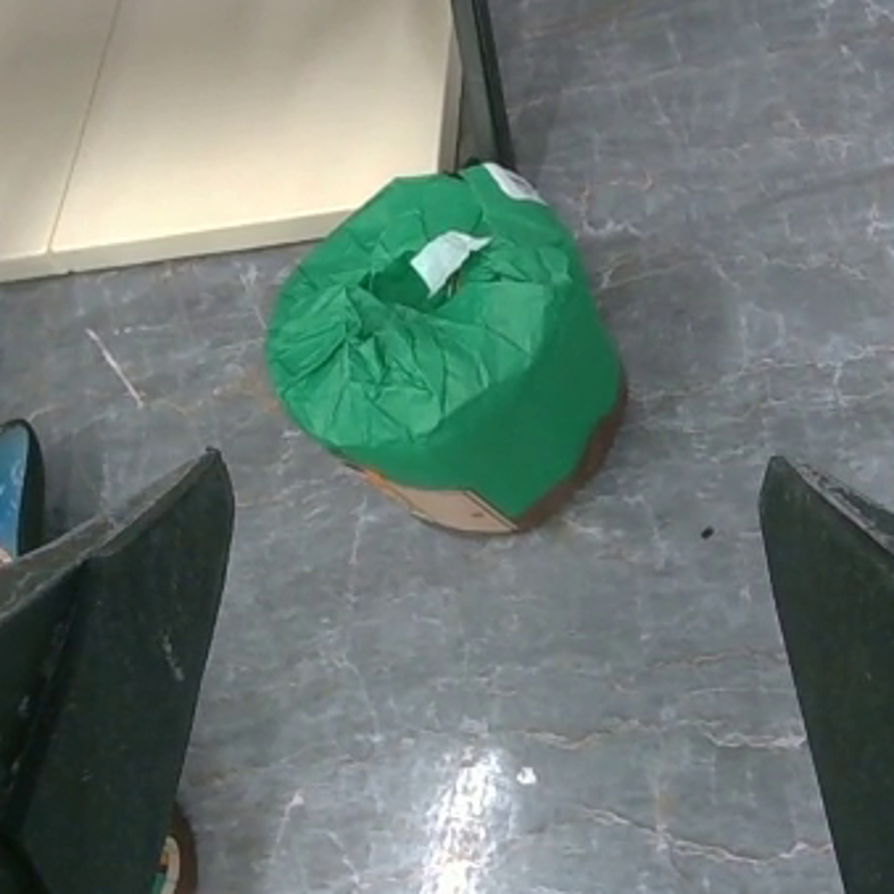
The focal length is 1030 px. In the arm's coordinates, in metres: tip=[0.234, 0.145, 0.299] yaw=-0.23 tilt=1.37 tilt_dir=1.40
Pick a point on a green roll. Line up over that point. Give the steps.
Green roll: pixel (439, 344)
Going straight down, the gripper lands at: (722, 738)
Error right in the picture ≈ -0.069 m
Error up in the picture ≈ 0.116 m
Picture right, in the arm's axes = (cos(yaw), sin(yaw)) = (cos(-0.23), sin(-0.23)) = (0.974, -0.228)
Picture up, in the arm's axes = (-sin(yaw), cos(yaw)) = (0.228, 0.974)
Move = error right * picture right + error up * picture up = -0.069 * (0.974, -0.228) + 0.116 * (0.228, 0.974) = (-0.041, 0.129) m
Target = tip + move = (0.234, 0.145) + (-0.041, 0.129) = (0.193, 0.274) m
Length of the move = sqrt((-0.041)^2 + 0.129^2) = 0.135 m
Already lined up (within 0.02 m)? 0.135 >= 0.02, so no
